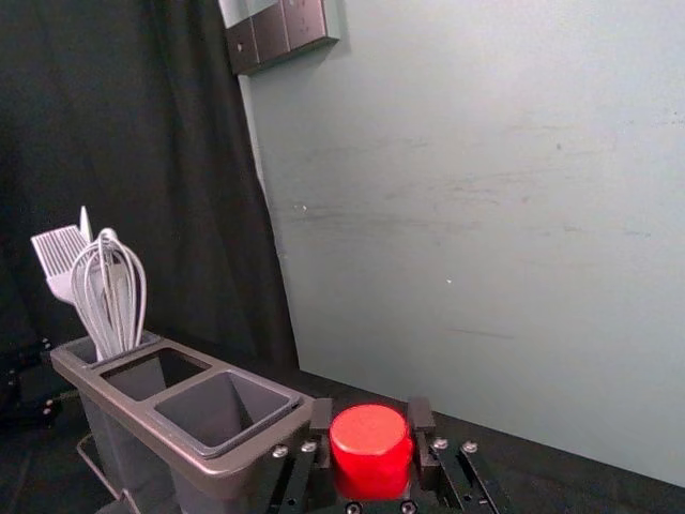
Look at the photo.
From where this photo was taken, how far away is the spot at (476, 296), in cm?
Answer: The depth is 70.5 centimetres.
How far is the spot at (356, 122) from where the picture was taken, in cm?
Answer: About 75.0 centimetres.
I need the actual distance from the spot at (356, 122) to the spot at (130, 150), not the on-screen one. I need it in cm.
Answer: 41.4 centimetres or so.
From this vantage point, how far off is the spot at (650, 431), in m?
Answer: It's 0.594 metres away.
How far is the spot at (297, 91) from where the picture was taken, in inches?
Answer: Close to 32.1 inches.
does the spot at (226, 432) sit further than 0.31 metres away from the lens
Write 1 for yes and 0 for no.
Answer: 0
